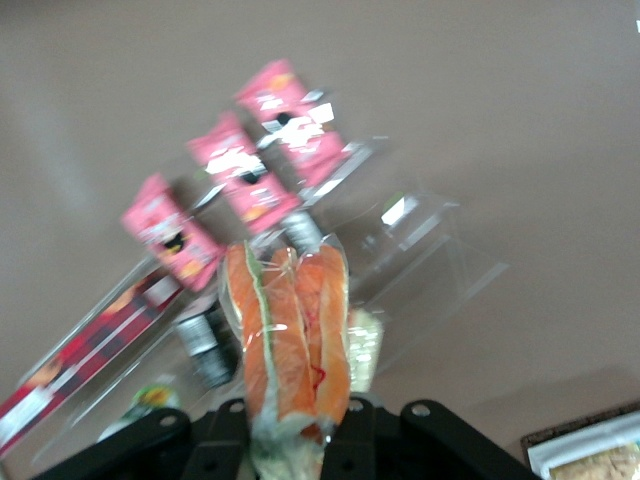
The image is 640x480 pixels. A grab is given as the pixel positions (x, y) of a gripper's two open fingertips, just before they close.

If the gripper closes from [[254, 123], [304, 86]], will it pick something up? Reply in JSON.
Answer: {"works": true}

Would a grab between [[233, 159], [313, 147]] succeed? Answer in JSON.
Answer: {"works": false, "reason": "finger_hits_object"}

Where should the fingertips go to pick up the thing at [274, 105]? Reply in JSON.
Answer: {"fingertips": [[272, 147], [323, 107]]}

